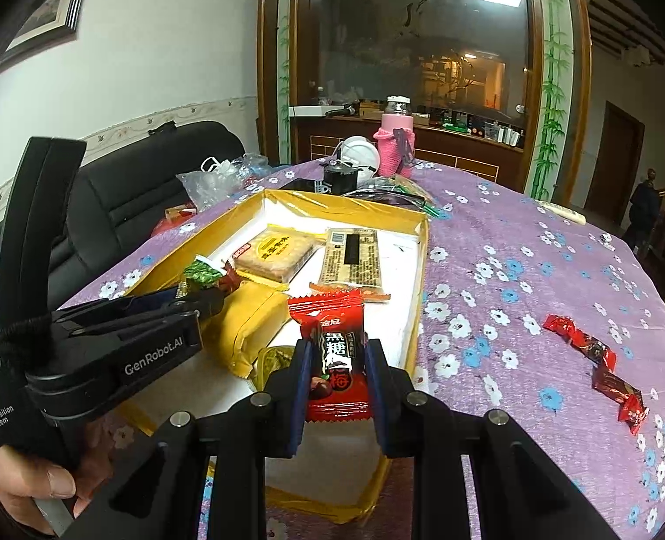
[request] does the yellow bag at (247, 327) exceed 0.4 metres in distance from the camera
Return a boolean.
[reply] False
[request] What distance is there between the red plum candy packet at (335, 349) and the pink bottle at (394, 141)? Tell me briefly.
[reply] They're about 0.501 metres apart.
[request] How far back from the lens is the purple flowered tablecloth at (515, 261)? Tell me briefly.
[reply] 0.305 metres, roughly.
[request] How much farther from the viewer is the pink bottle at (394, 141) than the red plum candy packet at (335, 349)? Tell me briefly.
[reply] The pink bottle at (394, 141) is 0.382 metres farther back.
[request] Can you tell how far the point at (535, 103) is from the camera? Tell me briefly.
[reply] It's roughly 0.743 metres from the lens.
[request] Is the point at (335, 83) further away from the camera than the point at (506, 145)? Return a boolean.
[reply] True
